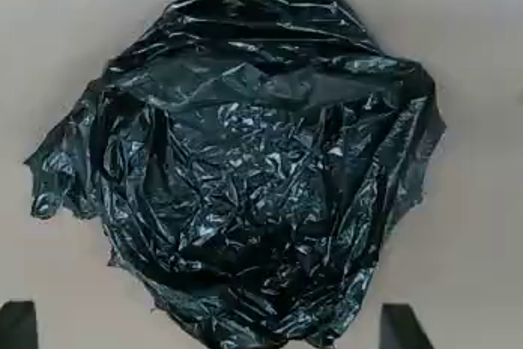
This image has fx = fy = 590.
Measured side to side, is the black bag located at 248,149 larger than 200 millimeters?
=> Yep
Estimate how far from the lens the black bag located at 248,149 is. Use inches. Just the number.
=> 23.5
